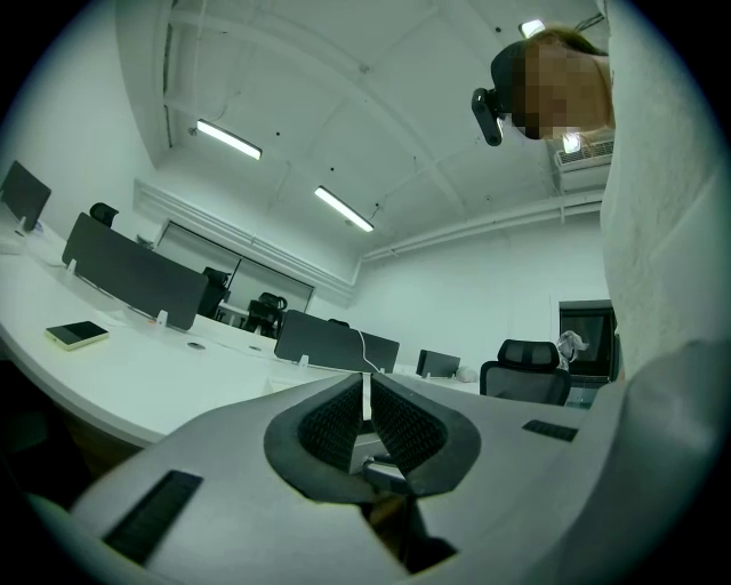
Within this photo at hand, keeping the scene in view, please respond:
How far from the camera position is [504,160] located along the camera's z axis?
5.216 ft

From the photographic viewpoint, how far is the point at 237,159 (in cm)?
238.4

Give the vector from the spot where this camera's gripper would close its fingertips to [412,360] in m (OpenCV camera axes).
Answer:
(0.748, 1.049, 2.460)

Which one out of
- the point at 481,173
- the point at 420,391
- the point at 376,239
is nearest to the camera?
the point at 420,391

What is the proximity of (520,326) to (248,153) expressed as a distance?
4.30 metres

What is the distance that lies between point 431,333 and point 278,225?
3.57 metres

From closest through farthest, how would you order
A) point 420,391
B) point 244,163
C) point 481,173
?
point 420,391 < point 481,173 < point 244,163

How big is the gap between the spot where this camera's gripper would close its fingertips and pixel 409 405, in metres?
0.04

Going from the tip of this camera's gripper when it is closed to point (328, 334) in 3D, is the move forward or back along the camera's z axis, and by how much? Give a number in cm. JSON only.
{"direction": "forward", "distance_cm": 75.9}

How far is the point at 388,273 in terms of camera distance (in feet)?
12.42

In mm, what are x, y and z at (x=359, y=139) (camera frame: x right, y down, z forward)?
(-86, -2199, 2031)

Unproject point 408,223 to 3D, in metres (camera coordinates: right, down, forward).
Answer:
(0.896, -1.409, 3.387)

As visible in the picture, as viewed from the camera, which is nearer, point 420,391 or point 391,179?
point 420,391

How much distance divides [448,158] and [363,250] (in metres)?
2.89

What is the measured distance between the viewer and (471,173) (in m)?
1.97

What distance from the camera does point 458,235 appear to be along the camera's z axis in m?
2.59

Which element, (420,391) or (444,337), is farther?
(444,337)

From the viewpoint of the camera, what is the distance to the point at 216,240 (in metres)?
2.88

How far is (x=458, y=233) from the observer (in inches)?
101.08

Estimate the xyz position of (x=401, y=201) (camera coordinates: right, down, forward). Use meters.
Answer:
(0.666, -1.645, 2.923)

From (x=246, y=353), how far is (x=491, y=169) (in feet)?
10.60

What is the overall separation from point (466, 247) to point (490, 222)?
59.4cm

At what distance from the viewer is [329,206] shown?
3.35m

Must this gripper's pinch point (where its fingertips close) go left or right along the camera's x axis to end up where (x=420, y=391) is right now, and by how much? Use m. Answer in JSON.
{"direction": "right", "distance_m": 0.021}

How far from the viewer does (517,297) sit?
1.79 m

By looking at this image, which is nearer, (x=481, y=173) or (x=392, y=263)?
(x=481, y=173)

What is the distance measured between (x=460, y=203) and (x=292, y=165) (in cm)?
285.6
